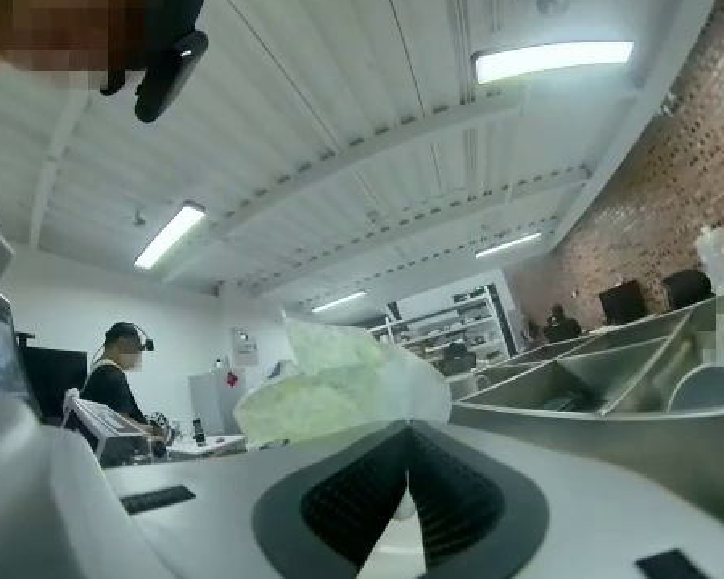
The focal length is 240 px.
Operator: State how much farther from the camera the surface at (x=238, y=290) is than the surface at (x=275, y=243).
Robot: 0.77 metres
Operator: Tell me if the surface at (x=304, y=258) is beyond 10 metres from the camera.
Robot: no
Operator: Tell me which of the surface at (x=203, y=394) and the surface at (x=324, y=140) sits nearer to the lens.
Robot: the surface at (x=324, y=140)
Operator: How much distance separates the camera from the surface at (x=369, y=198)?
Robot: 3.19 metres
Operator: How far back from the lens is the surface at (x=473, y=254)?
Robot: 4.31 metres
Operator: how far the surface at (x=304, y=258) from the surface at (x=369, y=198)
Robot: 1.63 metres
